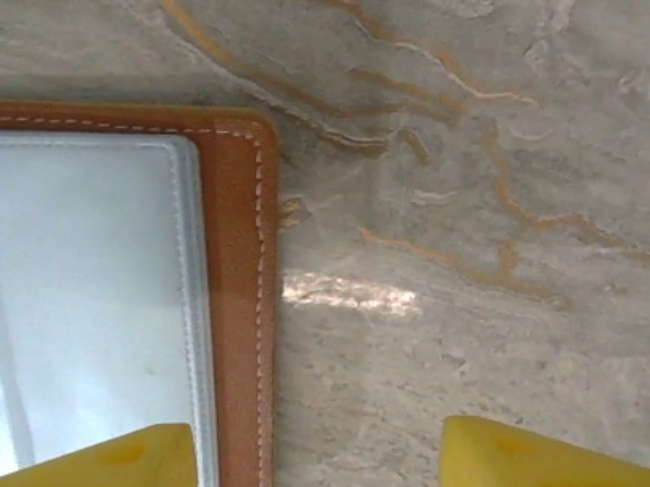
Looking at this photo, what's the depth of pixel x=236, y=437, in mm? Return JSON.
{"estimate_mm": 133}
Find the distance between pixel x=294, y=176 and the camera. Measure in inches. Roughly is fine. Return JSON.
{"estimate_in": 5}
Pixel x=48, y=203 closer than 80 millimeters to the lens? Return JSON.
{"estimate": false}
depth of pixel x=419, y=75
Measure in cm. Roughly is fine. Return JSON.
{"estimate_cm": 11}
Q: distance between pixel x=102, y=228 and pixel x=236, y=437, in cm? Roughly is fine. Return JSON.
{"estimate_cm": 5}
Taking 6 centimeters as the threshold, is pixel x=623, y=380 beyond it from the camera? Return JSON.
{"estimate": true}
